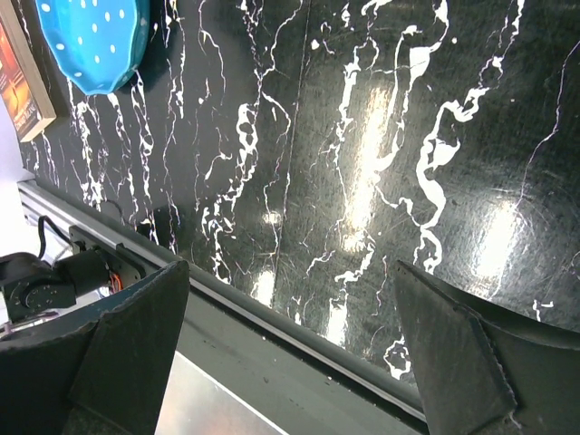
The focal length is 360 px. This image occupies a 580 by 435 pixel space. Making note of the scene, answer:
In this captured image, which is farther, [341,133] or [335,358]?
[335,358]

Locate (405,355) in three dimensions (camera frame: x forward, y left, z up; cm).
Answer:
(30.0, -9.5, -11.4)

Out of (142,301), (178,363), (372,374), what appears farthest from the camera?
(178,363)

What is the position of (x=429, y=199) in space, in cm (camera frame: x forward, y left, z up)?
(25.1, -9.6, 1.5)

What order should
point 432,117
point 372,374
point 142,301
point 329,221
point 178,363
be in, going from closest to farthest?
point 142,301
point 432,117
point 329,221
point 372,374
point 178,363

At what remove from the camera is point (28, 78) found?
50.3 cm

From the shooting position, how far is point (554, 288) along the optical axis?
0.22m

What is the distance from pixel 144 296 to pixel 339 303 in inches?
9.52

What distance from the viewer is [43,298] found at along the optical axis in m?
0.45

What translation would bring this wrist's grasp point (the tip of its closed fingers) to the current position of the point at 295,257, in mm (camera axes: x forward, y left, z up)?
(189, -4, -15)

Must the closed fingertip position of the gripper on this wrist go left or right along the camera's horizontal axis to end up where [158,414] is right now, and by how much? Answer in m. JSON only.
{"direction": "left", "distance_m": 0.043}

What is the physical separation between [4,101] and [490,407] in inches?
29.56

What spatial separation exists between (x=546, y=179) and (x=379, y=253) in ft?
0.41

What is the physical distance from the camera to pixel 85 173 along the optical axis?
1.722 ft

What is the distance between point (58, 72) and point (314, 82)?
1.352 ft

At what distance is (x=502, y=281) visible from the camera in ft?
0.78

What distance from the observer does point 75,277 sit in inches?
19.71

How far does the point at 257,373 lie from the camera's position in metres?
0.42

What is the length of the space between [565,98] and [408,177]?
3.85 inches

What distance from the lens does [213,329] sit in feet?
1.48

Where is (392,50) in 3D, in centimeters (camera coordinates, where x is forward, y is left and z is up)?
(23.5, -6.6, 11.4)

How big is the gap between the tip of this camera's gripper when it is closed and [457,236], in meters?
0.15

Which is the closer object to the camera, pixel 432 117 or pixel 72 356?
pixel 72 356

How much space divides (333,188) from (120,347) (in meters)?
0.23

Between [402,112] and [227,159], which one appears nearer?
[402,112]

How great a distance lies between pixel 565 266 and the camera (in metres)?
0.21

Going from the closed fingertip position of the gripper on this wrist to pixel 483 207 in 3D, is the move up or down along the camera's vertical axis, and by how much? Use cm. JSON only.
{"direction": "up", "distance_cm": 2.8}
